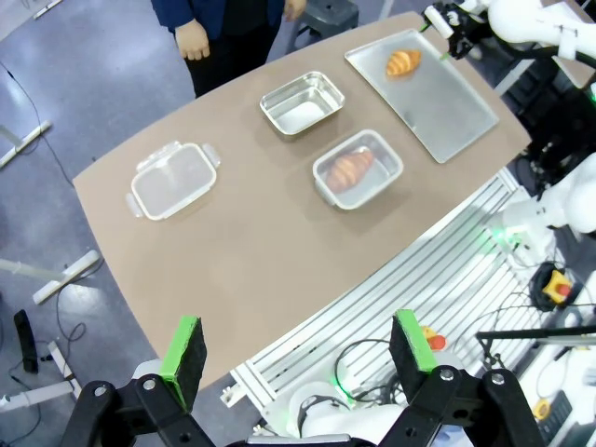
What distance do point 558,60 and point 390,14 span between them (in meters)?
1.338

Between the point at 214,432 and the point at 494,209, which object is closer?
the point at 494,209

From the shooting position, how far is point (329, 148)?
0.792 metres

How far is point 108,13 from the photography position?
76.26 inches

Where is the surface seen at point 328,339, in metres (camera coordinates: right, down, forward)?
(0.076, 0.278, 0.815)

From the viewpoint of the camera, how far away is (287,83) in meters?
0.768

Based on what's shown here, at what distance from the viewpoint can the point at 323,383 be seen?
76.9 cm

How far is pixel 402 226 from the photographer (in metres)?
0.758

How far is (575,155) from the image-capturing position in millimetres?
1566

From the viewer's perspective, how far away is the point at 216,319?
67.7 centimetres

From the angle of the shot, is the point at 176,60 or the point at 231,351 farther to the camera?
the point at 176,60

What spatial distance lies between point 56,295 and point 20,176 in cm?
80.8

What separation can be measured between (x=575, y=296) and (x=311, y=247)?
95.1 centimetres

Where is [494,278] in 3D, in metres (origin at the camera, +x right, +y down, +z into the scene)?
(0.589, 0.151, 0.890)

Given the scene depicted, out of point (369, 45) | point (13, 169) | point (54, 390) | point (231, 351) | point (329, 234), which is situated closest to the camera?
point (231, 351)

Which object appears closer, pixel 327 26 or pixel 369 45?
pixel 369 45

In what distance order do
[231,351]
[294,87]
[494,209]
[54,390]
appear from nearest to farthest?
[231,351]
[294,87]
[494,209]
[54,390]

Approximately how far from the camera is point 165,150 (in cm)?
75.1

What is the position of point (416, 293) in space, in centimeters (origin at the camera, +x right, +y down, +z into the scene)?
(31.9, 17.5, 86.0)

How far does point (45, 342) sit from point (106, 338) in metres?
0.417

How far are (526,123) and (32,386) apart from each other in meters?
3.580

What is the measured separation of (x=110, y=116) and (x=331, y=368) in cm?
181.2

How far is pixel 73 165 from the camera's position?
1.621 meters
